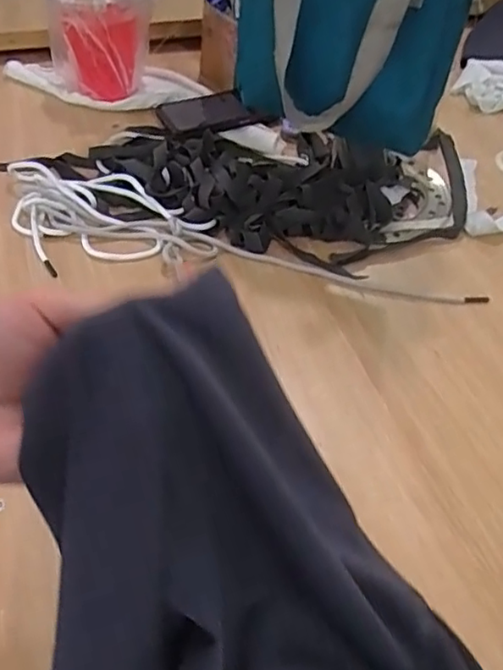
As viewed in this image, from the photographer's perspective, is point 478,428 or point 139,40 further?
point 139,40

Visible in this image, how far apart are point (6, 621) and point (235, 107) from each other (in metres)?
0.67

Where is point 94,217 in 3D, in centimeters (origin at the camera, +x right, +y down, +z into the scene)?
(-17.1, -12.8, 66.3)

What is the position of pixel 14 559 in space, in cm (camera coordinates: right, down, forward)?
(-16.7, 15.9, 42.5)

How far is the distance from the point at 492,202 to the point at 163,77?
0.49m

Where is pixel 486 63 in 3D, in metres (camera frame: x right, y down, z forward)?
(0.340, -0.397, 0.932)

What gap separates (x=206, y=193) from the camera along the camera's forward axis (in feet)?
2.16

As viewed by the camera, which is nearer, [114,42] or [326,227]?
[326,227]

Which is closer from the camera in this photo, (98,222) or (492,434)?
(492,434)

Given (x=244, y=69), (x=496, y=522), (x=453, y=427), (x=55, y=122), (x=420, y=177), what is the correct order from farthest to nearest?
(x=55, y=122), (x=420, y=177), (x=244, y=69), (x=453, y=427), (x=496, y=522)

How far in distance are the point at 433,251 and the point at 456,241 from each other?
32 millimetres

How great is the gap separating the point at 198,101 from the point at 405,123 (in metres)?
0.36

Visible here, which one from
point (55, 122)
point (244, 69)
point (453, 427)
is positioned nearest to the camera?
point (453, 427)

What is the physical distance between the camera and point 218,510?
0.774 ft

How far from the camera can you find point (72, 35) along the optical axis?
800 millimetres

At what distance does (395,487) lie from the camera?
1.557 ft

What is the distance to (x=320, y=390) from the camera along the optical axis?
53.4 cm

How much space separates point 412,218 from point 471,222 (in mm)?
60

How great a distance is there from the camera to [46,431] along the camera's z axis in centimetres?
21.4

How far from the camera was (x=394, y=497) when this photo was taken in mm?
471

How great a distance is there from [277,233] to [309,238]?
0.04m

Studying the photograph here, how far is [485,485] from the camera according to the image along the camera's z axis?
1.592 ft

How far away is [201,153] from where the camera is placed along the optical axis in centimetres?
69.9
